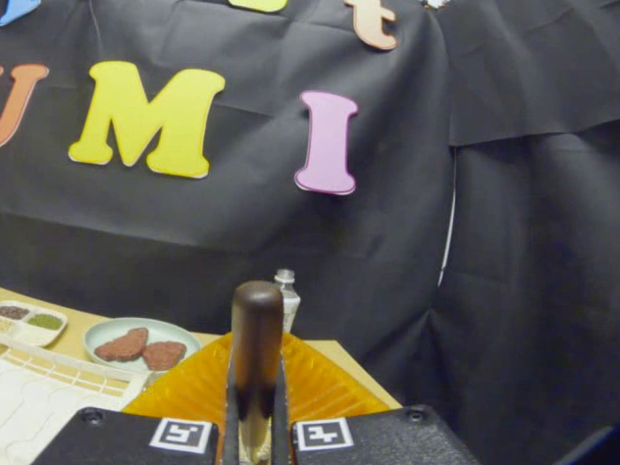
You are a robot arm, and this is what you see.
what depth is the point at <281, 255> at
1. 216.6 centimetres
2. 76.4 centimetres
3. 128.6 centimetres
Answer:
2. 76.4 centimetres
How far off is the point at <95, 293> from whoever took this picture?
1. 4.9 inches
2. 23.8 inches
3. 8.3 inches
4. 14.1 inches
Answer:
2. 23.8 inches
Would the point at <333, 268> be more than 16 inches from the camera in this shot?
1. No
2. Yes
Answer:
2. Yes
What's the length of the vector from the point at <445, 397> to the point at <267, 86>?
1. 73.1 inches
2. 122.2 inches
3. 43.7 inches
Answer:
3. 43.7 inches
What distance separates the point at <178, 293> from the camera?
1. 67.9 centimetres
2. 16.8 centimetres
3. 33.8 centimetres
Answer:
1. 67.9 centimetres
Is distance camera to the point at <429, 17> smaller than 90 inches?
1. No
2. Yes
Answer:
2. Yes
